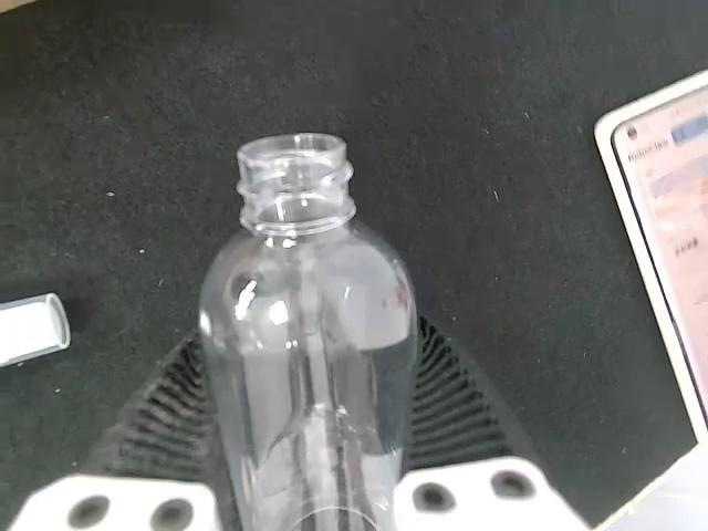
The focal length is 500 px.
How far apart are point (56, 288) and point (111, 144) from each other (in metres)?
0.050

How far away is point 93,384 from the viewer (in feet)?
0.540

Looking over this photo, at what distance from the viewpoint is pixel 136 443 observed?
88 mm

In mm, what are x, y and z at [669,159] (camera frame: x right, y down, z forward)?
(141, -43, 219)

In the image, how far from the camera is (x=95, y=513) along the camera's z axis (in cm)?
7.4

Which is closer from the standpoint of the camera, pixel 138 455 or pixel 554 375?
pixel 138 455

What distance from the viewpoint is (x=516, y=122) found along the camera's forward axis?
0.206 m

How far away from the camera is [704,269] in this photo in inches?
8.78

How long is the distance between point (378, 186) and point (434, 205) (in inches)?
0.93

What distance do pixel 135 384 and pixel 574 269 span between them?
6.93 inches

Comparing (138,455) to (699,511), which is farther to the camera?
(699,511)

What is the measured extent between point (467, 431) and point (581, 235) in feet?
0.498

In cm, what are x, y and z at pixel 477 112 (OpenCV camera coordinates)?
(5.2, -5.9, 20.1)

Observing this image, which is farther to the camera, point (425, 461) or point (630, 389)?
point (630, 389)

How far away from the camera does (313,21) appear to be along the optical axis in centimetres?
18.4

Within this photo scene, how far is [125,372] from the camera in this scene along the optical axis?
0.548ft

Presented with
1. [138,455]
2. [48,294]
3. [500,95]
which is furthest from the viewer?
[500,95]

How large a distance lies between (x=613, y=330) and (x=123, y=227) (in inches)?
7.85

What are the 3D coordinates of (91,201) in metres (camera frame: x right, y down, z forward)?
(-0.083, -0.019, 0.164)

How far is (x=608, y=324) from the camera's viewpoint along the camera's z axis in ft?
0.709

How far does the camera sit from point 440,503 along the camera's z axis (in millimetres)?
78

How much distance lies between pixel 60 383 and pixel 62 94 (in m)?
0.093

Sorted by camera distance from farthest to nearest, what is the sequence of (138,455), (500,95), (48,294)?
1. (500,95)
2. (48,294)
3. (138,455)
